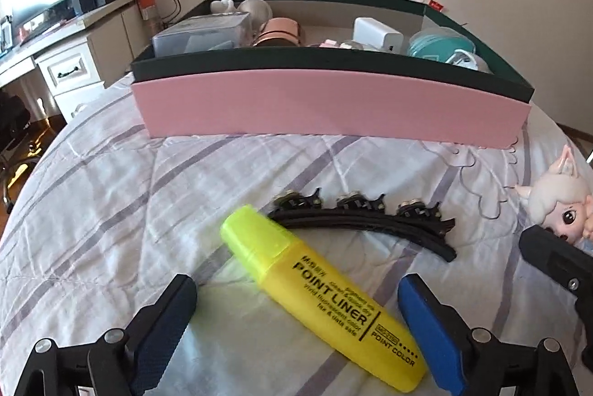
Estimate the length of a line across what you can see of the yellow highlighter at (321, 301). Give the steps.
True size ≈ 2.4 cm
Endpoints: (303, 324), (343, 275)
Size in the image = sqrt((343 - 303)^2 + (324 - 275)^2) = 63 px
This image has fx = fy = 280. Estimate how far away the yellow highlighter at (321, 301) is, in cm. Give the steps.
Distance = focal length * true size / size in the image = 280 * 2.4 / 63 = 10.7 cm
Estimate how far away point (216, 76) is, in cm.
14.3
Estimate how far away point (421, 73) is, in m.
0.14
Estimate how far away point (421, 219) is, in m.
0.12
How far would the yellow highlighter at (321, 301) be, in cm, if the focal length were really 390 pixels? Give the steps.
Distance = focal length * true size / size in the image = 390 * 2.4 / 63 = 14.9 cm
